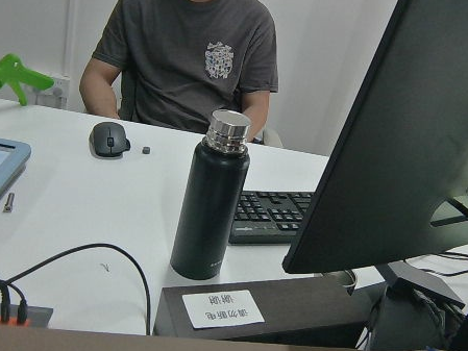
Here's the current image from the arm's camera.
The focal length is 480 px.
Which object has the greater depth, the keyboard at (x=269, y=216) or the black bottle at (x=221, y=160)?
the keyboard

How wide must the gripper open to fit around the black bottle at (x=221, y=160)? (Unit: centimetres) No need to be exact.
7 cm

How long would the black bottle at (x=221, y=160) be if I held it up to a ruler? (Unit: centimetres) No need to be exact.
23 cm

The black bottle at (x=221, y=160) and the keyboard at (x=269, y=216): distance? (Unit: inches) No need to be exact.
10 in

